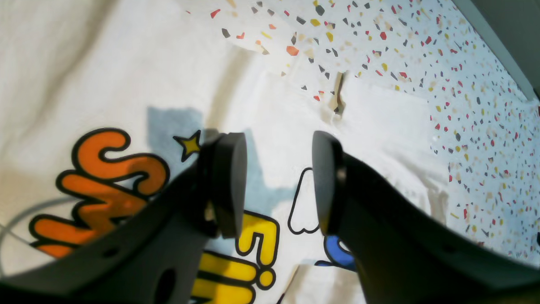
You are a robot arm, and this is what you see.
Estimate depth: the point at (281, 280). Use cm. No need to be exact. Answer: 22cm
How much extra depth does the point at (490, 39) have over the small yellow star located at (190, 145) in cm? No need to be exact. Answer: 28cm
Between the speckled table cover located at (481, 105) and the T-shirt located at (79, 73), which is at greater depth? Answer: the speckled table cover
